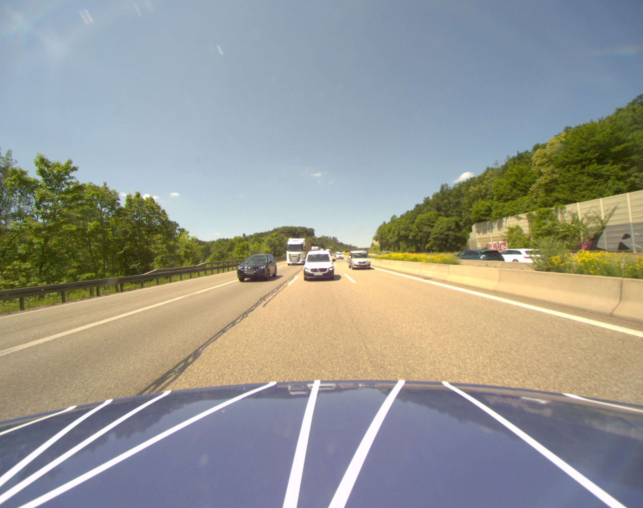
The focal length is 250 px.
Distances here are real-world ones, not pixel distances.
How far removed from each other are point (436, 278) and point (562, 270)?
609 cm

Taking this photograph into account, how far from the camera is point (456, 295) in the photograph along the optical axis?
9.13 m

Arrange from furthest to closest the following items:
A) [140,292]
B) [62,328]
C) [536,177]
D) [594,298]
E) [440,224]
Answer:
[440,224] > [536,177] > [140,292] > [62,328] > [594,298]

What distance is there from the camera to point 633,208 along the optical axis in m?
21.2

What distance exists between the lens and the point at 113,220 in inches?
923

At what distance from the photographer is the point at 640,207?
20749 millimetres

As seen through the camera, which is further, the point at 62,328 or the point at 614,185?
the point at 614,185

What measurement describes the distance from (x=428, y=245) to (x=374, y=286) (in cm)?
6396

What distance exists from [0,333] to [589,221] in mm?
38965

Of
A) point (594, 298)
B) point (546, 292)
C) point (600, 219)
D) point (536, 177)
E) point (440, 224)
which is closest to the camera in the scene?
point (594, 298)

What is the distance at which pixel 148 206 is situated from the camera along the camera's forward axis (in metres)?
23.4

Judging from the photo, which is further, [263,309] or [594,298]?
[263,309]

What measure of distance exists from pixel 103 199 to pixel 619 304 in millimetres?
29411

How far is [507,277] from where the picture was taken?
850cm

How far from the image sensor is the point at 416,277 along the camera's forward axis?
51.4ft

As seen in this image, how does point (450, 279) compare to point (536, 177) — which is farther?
point (536, 177)

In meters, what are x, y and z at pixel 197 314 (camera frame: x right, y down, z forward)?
(-3.71, 1.80, 7.37)

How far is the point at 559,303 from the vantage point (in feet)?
21.6

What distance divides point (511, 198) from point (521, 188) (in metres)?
1.76

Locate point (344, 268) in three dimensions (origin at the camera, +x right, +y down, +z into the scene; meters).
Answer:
(2.30, 1.53, 25.33)

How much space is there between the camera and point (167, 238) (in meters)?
25.4

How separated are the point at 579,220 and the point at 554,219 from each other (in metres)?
2.76

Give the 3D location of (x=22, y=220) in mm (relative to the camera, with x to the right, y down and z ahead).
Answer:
(-17539, -1942, 14337)
